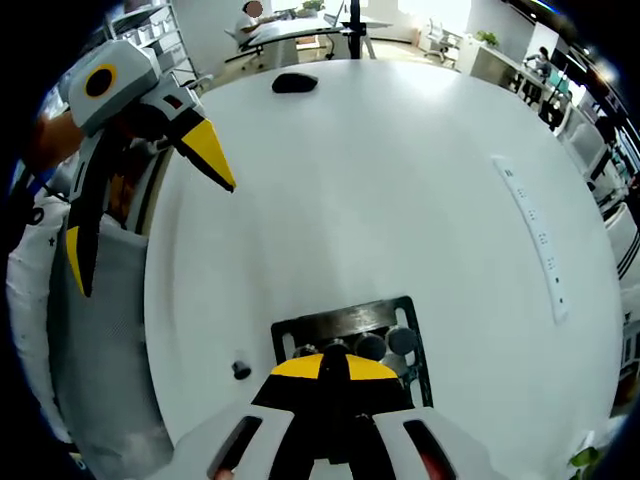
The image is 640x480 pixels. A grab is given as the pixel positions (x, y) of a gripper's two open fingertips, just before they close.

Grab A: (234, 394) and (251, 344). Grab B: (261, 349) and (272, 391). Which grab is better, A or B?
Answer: A

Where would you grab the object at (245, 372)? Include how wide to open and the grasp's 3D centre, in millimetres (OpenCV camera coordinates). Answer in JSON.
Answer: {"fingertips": [[240, 385], [245, 356]], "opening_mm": 33, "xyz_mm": [-86, 113, 174]}

